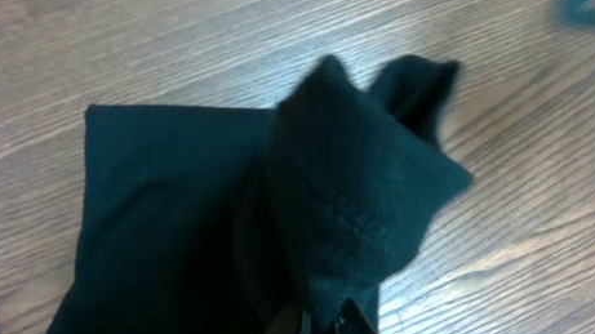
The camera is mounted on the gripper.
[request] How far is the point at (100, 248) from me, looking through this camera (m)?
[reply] 0.29 m.
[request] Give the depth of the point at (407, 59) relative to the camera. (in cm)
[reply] 33 cm.
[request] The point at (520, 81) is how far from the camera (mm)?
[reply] 338 mm.
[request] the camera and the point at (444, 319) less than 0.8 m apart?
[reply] Yes.
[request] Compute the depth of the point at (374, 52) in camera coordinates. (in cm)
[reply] 33 cm.
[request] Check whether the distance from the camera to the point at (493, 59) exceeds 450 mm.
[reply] No.
